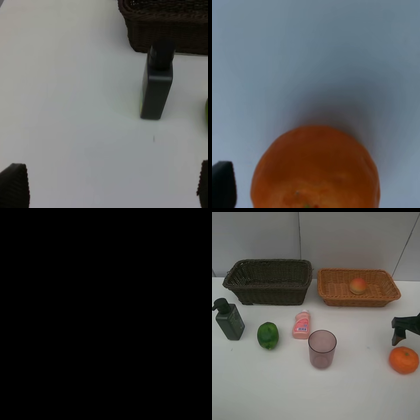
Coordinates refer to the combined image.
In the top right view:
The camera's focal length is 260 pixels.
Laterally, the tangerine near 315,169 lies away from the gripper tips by 1.0 cm to the left.
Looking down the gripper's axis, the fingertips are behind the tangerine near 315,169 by 0.9 cm.
